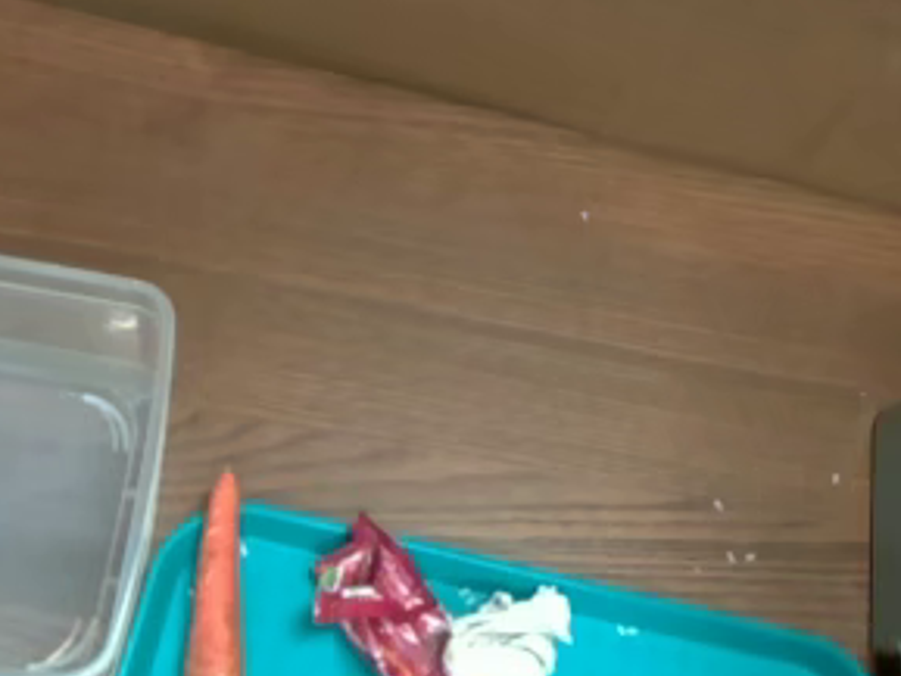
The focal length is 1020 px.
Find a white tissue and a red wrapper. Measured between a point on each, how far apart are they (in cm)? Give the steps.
White tissue: at (509, 633), depth: about 52.0 cm
Red wrapper: at (378, 602), depth: about 50.9 cm
Difference in the image plane: about 6.9 cm
Depth difference = 52.0 - 50.9 = 1.1 cm
Total distance = sqrt(difference in the image plane^2 + depth difference^2) = sqrt(6.9^2 + 1.1^2) = 7.0 cm
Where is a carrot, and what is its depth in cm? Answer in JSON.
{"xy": [213, 674], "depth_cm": 48.0}
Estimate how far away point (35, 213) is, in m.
0.578
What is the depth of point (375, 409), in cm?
58.4
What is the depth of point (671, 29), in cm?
60.7
